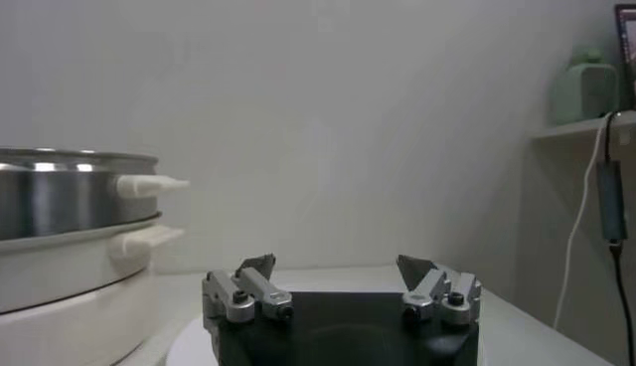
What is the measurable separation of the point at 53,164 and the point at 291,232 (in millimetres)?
462

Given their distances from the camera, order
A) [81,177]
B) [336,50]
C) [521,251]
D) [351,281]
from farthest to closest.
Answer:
[521,251] > [336,50] > [351,281] > [81,177]

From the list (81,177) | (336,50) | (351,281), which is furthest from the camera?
(336,50)

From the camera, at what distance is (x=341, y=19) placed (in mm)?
688

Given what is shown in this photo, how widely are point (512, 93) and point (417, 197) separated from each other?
0.330 metres

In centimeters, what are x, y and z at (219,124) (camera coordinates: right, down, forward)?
(-21.0, -12.2, 66.7)

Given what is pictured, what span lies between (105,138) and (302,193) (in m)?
0.409

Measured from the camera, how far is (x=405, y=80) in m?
0.715

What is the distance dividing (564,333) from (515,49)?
0.703 meters

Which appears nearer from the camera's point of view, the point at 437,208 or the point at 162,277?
the point at 162,277

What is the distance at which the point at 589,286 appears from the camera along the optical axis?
0.803 m

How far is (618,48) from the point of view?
773 millimetres

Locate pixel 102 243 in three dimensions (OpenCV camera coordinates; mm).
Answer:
(-223, 60, 329)

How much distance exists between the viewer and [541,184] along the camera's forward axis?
0.776 m

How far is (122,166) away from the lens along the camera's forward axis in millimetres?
348

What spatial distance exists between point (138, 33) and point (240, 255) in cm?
49.1

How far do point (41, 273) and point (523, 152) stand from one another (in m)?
0.883

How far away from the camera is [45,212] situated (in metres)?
0.284

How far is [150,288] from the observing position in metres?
0.404

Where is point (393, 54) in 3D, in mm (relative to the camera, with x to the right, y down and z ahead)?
(156, -284, 708)

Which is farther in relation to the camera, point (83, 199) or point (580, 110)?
point (580, 110)

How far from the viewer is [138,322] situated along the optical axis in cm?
37.4
